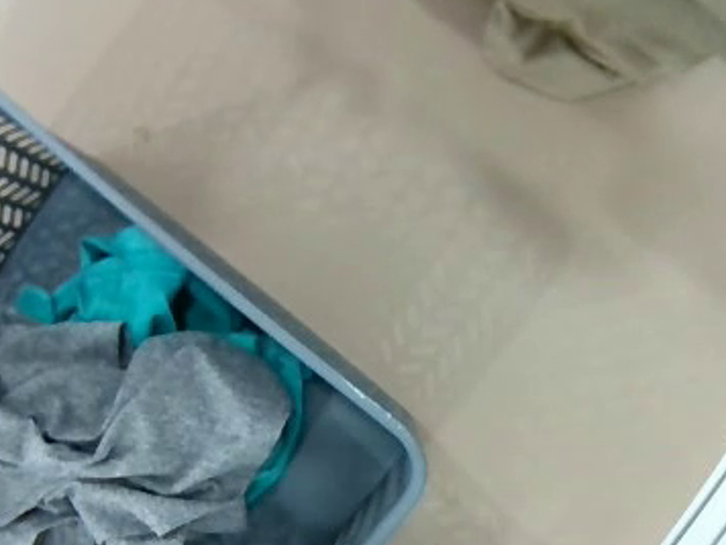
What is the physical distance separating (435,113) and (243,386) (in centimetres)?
19.9

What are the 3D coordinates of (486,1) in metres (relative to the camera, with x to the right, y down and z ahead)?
(0.075, -0.168, 0.431)

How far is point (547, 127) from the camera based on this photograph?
0.422m

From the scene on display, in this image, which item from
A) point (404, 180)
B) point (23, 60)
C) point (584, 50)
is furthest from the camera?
point (23, 60)

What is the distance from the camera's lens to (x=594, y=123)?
41.8cm

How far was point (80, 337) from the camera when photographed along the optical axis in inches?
13.86

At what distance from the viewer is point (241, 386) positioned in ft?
1.113

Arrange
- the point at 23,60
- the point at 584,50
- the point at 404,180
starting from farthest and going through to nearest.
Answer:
the point at 23,60 → the point at 404,180 → the point at 584,50

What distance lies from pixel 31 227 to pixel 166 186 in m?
0.098

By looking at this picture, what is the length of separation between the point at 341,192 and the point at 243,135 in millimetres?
72

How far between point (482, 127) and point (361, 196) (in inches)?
3.22

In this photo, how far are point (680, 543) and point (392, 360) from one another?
0.988ft

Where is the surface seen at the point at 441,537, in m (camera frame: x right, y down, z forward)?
(0.047, 0.155, 0.414)

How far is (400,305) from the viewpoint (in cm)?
42.7

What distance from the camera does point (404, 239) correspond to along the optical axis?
429 mm

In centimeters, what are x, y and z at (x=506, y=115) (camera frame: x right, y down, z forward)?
(8.4, -9.3, 42.6)

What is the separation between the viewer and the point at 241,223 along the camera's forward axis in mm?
443

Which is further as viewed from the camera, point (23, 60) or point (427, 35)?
point (23, 60)

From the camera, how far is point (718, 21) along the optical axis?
27.3 centimetres

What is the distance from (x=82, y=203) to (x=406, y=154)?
207 millimetres

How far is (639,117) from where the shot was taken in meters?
0.416

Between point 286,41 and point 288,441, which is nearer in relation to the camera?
point 288,441

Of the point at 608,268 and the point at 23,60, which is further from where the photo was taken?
the point at 23,60
